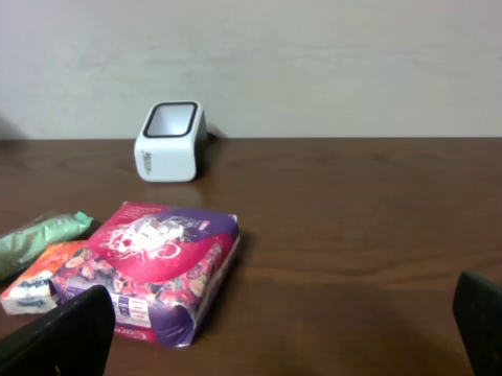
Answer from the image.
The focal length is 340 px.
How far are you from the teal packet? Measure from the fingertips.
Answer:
The distance from the fingertips to the teal packet is 35.1cm.
